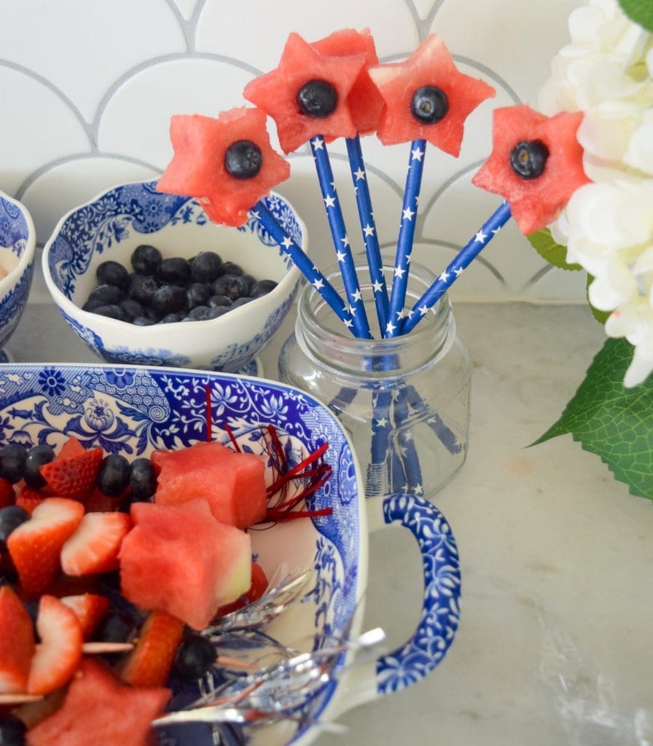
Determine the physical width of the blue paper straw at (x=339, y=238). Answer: 0.6 centimeters
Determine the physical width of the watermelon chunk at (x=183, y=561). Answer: 4.9 centimeters
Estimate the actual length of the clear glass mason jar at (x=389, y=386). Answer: 10.3 centimeters
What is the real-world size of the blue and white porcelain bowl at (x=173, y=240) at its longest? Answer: 11.7 centimeters
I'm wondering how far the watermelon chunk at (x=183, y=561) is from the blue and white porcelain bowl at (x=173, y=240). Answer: 20.6 centimeters
